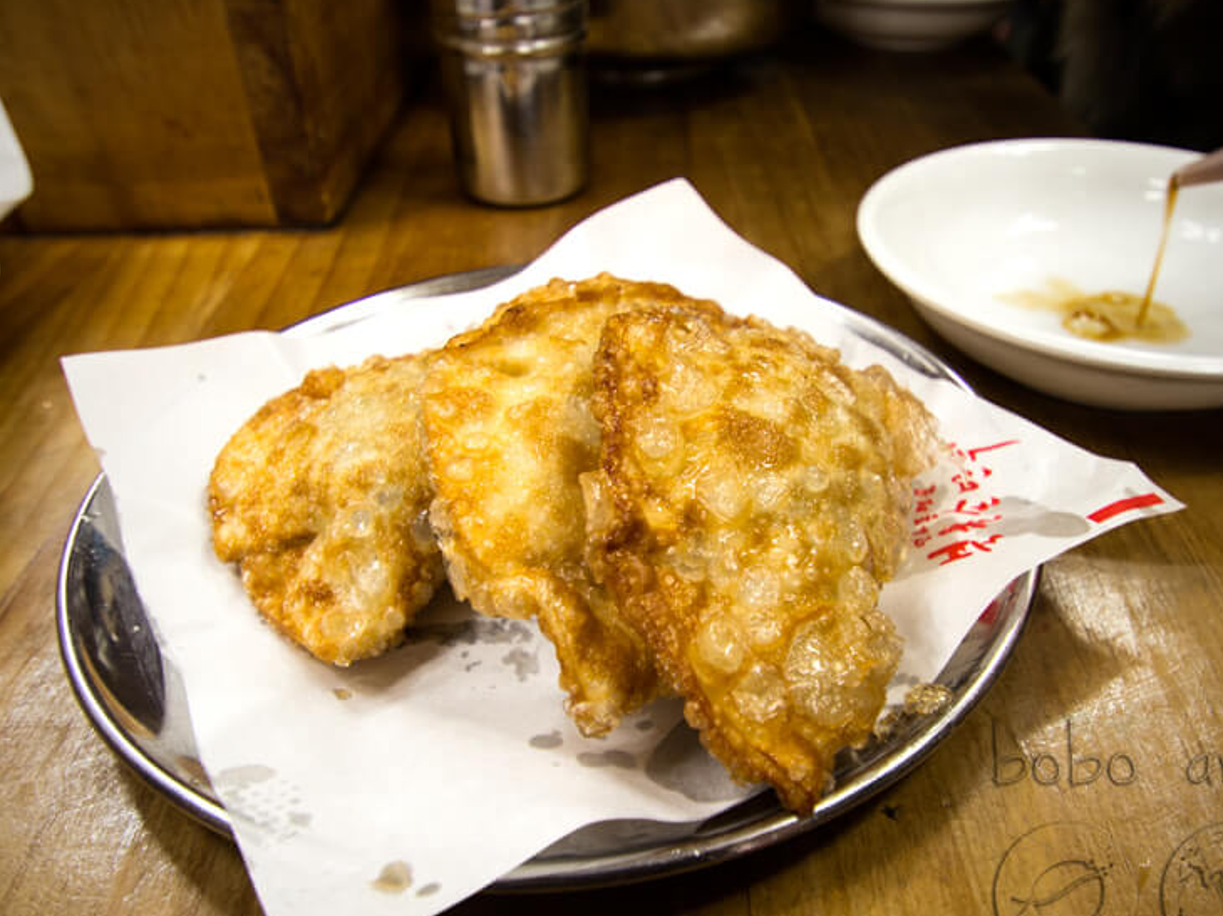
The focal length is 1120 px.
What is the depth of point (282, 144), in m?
0.393
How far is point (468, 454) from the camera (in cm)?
22.8
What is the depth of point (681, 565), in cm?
20.6
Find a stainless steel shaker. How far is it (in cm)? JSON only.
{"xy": [513, 69], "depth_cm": 39.3}
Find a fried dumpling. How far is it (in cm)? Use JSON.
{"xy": [756, 531], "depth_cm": 20.8}
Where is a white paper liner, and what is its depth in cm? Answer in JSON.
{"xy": [464, 684], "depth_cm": 22.4}
